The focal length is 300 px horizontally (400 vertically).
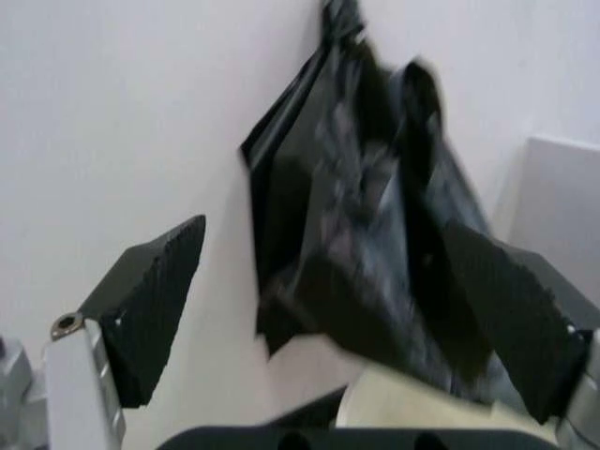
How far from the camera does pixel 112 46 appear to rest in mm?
344

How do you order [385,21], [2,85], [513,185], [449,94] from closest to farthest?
[2,85] → [385,21] → [449,94] → [513,185]

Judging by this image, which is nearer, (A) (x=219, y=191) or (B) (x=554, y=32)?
(A) (x=219, y=191)

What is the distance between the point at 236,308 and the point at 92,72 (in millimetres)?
312

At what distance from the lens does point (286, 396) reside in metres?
0.598

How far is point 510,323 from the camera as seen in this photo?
0.278 feet

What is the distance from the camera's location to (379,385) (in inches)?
15.97

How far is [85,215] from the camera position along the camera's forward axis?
377mm

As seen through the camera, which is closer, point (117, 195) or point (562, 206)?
point (117, 195)

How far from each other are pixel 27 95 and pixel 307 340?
48.4 cm

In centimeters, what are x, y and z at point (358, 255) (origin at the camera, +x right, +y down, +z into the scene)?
(5.0, 1.8, 26.2)

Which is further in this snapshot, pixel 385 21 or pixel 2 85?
pixel 385 21

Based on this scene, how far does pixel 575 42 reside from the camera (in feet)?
2.208

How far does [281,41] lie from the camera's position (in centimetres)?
42.0

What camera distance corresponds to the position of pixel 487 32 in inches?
22.22

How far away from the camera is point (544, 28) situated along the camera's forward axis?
2.045ft

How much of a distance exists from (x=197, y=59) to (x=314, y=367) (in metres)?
0.462

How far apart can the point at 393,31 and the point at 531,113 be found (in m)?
0.414

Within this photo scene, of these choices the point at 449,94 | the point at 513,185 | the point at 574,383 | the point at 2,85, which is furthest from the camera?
the point at 513,185

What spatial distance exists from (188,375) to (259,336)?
12.3 centimetres

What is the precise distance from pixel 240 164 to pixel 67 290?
0.258m

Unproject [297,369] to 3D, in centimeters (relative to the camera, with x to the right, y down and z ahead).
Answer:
(-0.5, 20.7, 59.0)

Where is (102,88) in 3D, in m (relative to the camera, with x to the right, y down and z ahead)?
(-0.231, -0.122, 0.351)
